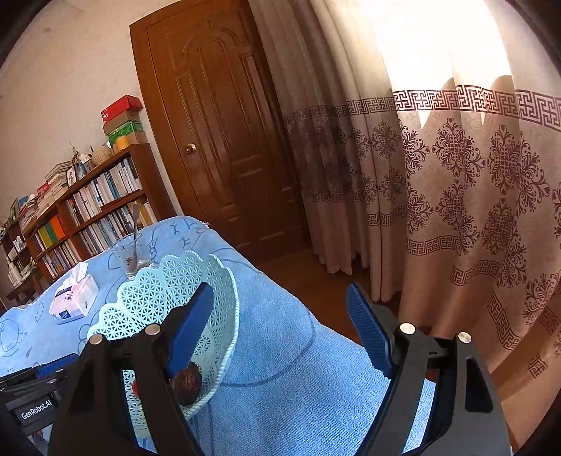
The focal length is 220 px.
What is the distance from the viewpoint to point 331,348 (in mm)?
140

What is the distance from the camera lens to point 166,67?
36.87 inches

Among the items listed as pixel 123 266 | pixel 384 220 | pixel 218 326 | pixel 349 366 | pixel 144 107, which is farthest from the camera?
pixel 144 107

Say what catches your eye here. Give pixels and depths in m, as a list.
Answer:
- basket (157,281): 0.242 m
- dark fruit (187,382): 0.130 m

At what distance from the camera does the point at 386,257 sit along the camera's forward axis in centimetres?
79.0

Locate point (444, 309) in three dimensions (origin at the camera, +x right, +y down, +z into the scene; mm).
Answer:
(472, 226, 449)

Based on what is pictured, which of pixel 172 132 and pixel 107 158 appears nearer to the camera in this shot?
pixel 107 158

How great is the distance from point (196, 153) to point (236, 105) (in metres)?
0.386

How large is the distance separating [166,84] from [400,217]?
146.4 centimetres

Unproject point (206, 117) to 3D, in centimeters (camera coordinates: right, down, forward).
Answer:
(-43.5, -68.3, 113.5)

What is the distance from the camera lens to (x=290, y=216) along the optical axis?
1.477m

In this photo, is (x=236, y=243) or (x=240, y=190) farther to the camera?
(x=236, y=243)

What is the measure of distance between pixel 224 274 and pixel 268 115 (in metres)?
1.247

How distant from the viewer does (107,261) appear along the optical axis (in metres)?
0.430

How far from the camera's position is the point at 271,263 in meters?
1.513

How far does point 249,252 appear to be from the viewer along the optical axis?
5.040ft

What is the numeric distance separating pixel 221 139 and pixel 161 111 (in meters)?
0.453

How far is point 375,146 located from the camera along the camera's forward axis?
1.976 ft
